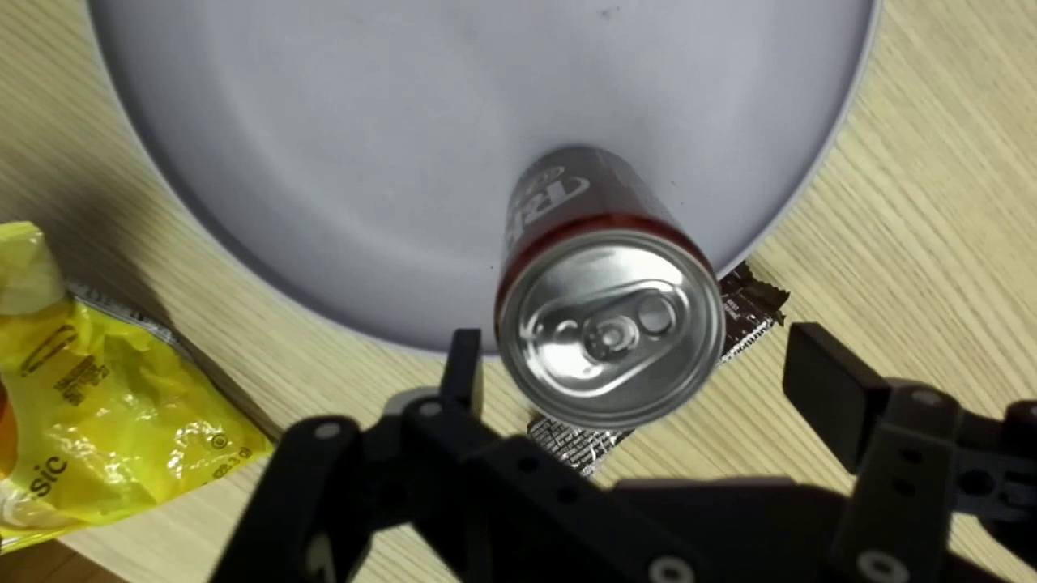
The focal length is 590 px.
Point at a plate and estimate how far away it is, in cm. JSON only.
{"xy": [343, 122], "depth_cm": 22.7}
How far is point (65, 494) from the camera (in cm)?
23.5
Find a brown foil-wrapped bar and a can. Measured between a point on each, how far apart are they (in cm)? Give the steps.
Brown foil-wrapped bar: at (754, 300), depth ≈ 23.8 cm
Can: at (610, 304), depth ≈ 14.1 cm
Gap in the image plane ≈ 7.2 cm
Depth gap = 23.8 − 14.1 = 9.7 cm
Distance = √(gap in the image plane² + depth gap²) = √(7.2² + 9.7²) = 12.1 cm
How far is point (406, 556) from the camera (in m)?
0.318
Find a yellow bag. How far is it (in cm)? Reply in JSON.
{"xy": [124, 431], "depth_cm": 24.2}
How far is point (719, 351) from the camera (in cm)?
14.3
